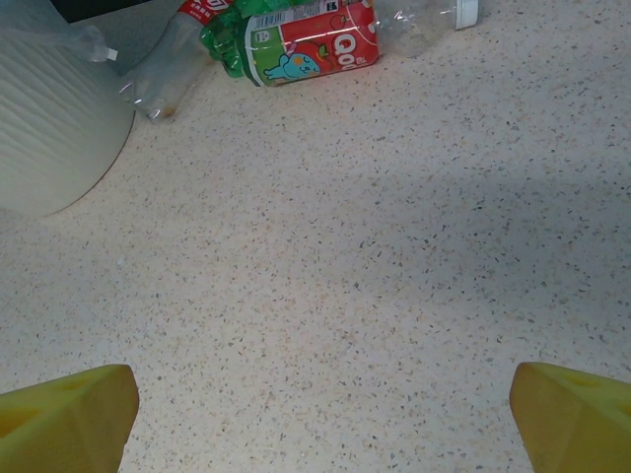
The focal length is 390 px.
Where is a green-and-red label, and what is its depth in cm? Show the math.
Location: (322, 36)
Edges: (245, 53), (375, 25)
Apparent size = sqrt((375 - 245)**2 + (53 - 25)**2) = 133 px
Real size ~ 11.6 cm
Distance from the camera = focal length * real size / apparent size = 390 * 11.6 / 133 = 34.0 cm
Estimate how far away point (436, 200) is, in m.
0.284
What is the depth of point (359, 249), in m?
0.292
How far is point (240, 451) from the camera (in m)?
0.266
